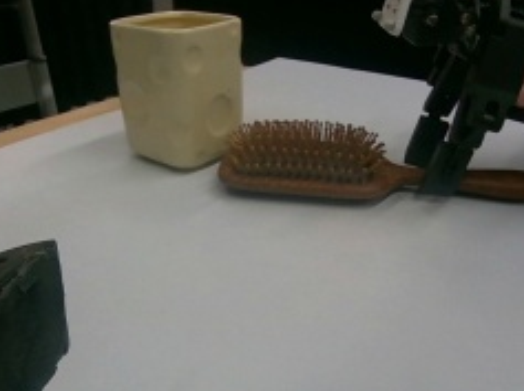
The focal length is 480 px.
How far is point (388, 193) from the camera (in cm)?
36.4
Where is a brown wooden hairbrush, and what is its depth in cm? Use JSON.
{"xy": [290, 157], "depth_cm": 34.2}
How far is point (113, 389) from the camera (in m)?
0.211
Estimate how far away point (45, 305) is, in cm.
8.2
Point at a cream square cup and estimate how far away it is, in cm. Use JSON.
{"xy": [175, 47], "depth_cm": 33.8}
